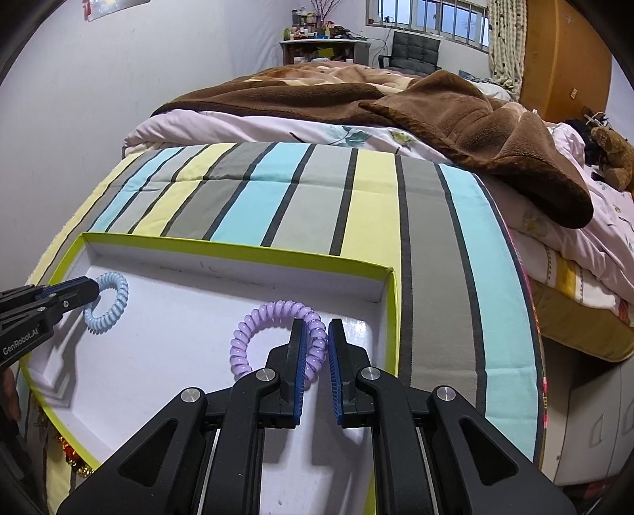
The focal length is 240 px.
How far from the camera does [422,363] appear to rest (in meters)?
0.122

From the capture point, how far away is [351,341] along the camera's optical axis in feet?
0.430

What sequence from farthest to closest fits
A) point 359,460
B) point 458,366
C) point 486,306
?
1. point 486,306
2. point 458,366
3. point 359,460

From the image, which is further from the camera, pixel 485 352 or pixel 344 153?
pixel 344 153

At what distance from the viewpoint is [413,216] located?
196 millimetres

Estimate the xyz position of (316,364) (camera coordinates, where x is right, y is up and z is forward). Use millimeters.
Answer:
(1, -50, 117)

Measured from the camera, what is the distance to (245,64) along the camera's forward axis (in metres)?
1.373

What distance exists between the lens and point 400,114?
393 millimetres

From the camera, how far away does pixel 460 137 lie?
36.0 centimetres

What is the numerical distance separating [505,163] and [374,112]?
285 mm

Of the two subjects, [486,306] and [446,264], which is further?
[446,264]

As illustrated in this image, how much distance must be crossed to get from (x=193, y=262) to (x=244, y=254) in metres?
0.042

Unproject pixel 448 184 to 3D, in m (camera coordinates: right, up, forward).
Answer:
(0.146, 0.089, 0.227)

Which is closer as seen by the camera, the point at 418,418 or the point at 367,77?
the point at 418,418

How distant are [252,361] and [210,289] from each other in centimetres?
5.8

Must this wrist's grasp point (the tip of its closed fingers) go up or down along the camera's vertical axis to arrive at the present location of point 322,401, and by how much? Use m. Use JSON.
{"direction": "down", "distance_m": 0.033}

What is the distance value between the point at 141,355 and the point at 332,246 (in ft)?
0.511

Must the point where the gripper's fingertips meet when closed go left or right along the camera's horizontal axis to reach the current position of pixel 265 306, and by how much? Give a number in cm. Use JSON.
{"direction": "left", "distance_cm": 3.0}

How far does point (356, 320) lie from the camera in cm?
13.9

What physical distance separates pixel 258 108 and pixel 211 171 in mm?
387

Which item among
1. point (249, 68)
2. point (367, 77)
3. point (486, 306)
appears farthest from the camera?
point (249, 68)

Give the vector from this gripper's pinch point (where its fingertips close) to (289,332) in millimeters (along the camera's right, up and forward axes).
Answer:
(-16, -1, 5)

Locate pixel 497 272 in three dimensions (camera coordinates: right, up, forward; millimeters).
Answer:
(143, -5, 152)

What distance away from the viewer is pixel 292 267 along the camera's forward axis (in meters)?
0.136

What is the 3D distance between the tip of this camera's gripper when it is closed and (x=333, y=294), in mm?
25

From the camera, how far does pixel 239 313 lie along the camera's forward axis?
0.142m

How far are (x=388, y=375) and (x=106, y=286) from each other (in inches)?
8.59
